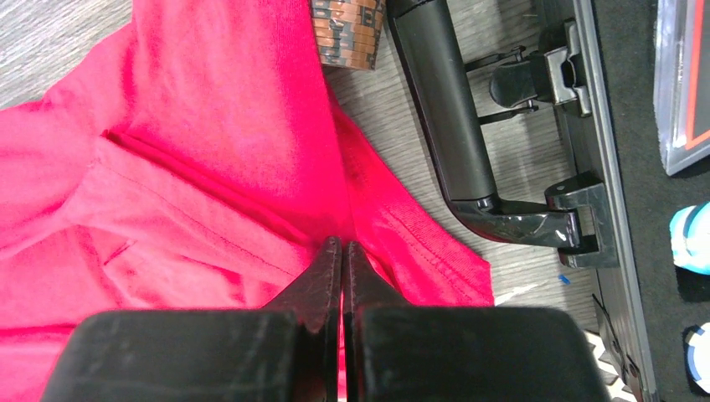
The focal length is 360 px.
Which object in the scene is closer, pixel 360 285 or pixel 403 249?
pixel 360 285

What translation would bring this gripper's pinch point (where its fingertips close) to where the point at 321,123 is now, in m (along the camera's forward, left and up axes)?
(0.015, 0.010, 0.055)

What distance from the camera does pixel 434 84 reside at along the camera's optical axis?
0.159m

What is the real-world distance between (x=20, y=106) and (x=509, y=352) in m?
0.298

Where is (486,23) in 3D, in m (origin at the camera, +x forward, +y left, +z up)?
(0.166, -0.063, 0.084)

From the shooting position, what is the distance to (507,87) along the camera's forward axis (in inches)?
5.89

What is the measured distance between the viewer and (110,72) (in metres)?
0.191

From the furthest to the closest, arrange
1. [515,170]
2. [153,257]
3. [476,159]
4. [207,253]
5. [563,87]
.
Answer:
[153,257], [207,253], [515,170], [476,159], [563,87]

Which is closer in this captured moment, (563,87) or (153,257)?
(563,87)

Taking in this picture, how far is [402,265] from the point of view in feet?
0.670

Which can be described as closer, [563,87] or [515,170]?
[563,87]

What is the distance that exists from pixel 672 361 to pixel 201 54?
0.248 metres

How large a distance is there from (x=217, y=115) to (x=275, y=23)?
55mm

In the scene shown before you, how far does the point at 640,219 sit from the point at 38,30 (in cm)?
31.8

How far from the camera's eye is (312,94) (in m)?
0.159

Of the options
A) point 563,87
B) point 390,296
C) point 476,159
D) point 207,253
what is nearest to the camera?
point 390,296

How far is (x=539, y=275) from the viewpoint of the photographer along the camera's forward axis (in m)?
0.203

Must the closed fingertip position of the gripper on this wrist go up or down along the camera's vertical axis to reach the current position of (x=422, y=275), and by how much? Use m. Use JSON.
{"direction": "down", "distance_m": 0.021}

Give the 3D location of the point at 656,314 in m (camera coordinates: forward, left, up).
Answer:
(0.145, -0.124, -0.044)

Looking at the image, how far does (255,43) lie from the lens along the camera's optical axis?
0.512ft

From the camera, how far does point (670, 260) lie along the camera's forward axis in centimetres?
13.7

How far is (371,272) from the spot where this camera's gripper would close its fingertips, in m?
0.044

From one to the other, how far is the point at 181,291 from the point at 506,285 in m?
0.209

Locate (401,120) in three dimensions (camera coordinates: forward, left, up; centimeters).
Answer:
(18.9, -2.6, 4.4)

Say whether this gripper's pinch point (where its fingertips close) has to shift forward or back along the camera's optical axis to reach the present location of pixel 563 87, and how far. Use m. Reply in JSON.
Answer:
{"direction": "back", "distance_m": 0.025}

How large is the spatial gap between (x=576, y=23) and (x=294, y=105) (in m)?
0.109

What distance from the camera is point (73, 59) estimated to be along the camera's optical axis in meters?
0.211
